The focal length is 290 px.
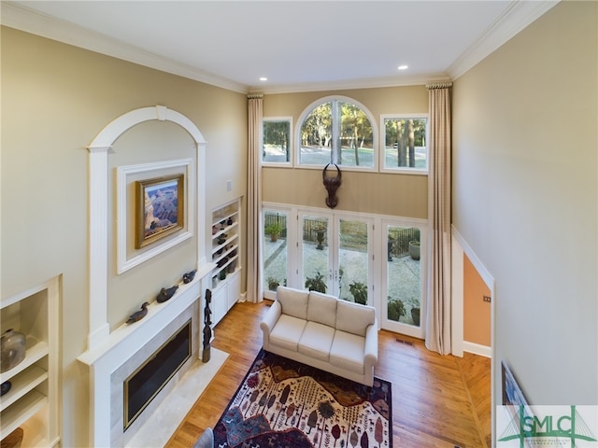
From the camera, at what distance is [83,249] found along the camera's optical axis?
108 inches

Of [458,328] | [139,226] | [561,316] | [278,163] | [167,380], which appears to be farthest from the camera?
[278,163]

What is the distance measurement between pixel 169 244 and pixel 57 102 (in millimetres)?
1961

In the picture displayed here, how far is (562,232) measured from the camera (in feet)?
5.55

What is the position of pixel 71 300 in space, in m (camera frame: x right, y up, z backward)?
(-2.10, -0.70, -2.67)

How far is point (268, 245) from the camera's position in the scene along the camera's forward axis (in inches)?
246

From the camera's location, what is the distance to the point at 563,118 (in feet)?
5.43

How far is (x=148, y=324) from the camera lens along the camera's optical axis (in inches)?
135

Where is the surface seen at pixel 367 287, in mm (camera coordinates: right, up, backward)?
(1321, -1231, -5559)

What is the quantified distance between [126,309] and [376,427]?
10.7 ft

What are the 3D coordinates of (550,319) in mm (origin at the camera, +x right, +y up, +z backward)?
(1582, -602, -1816)

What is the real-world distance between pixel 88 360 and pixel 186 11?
3219 millimetres

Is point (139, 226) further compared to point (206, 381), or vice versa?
point (206, 381)

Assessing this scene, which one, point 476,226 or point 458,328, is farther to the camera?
point 458,328

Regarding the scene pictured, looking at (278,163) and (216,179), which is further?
(278,163)

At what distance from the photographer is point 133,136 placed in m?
3.17

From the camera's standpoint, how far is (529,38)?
206 cm

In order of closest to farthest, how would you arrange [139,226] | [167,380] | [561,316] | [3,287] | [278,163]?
[561,316] → [3,287] → [139,226] → [167,380] → [278,163]

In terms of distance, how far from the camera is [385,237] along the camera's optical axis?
208 inches

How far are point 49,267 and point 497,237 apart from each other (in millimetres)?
3988

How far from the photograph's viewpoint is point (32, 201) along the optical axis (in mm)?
2318

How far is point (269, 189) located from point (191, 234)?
6.85 ft

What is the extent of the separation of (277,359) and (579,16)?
4845mm
